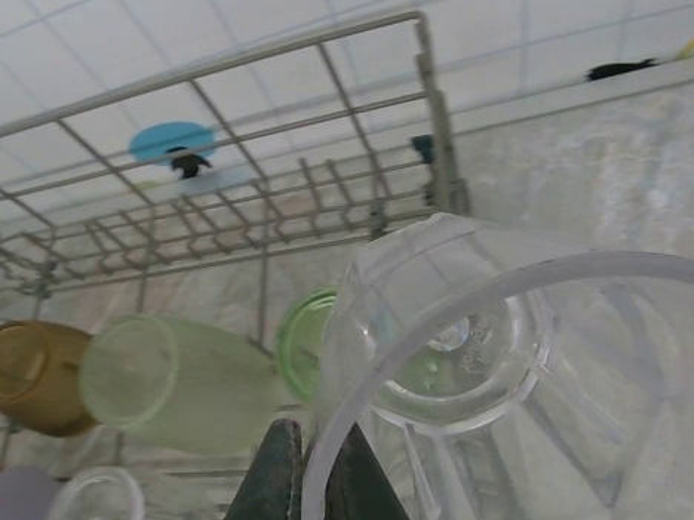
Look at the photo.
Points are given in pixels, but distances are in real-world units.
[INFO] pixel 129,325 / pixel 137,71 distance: 25.3cm
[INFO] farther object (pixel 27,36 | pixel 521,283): Pixel 27,36
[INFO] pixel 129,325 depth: 29.7cm
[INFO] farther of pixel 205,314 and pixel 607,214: Pixel 205,314
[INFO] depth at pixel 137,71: 45.6cm
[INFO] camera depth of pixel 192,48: 43.9cm
